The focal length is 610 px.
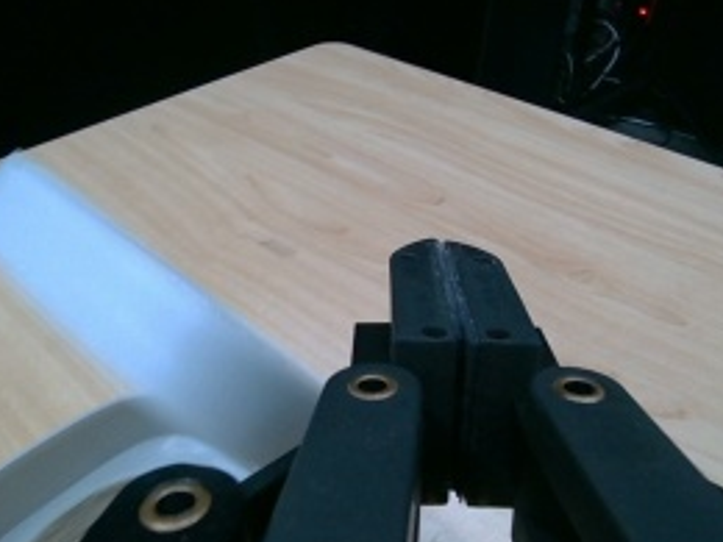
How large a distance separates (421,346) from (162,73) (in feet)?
3.532

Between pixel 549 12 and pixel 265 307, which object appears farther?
pixel 549 12

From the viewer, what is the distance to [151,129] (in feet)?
1.580

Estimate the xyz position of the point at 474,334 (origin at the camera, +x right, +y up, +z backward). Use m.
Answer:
(0.015, -0.008, -0.080)

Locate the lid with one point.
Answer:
(123, 315)

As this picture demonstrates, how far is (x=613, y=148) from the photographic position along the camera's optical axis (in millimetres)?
449

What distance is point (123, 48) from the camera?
971mm

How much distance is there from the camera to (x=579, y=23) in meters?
1.581

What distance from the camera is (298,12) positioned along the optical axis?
1.225 metres

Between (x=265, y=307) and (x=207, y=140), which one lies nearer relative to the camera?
(x=265, y=307)

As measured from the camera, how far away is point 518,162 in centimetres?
43.4

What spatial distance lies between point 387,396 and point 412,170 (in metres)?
0.367

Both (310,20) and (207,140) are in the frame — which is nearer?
(207,140)

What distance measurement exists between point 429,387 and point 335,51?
57.5 cm

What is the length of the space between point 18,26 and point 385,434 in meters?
0.972

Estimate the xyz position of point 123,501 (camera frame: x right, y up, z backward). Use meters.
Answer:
(-0.023, -0.022, -0.059)

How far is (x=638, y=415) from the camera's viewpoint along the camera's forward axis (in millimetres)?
66

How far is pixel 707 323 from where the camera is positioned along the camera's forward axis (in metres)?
0.307
